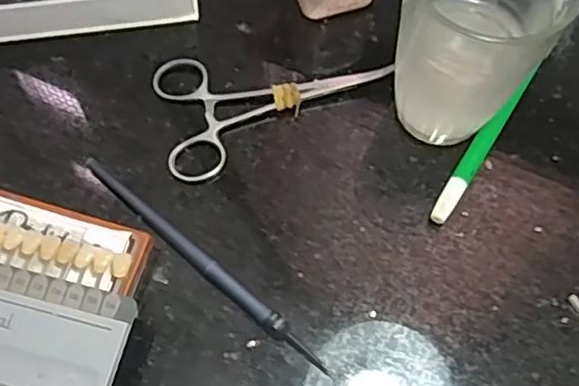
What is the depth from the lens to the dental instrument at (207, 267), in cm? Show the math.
Edges: (85, 163), (330, 374)
Actual size across the view ≈ 15.2 cm
Size in pixels = √((330 − 85)² + (374 − 163)²) = 323 px
Focal length ≈ 630 px
Depth = focal length × actual size ÷ size in pixels = 630 × 15.2 ÷ 323 = 29.6 cm
